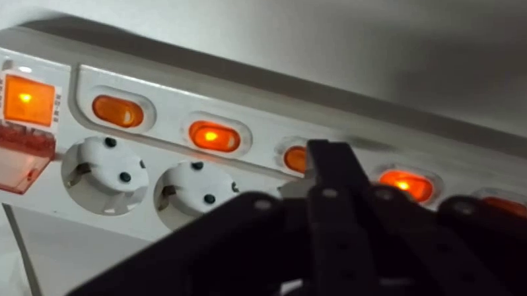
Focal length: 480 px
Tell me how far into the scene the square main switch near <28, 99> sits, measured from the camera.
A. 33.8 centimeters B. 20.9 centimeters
B
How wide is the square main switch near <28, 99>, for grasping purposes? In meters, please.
0.022 meters
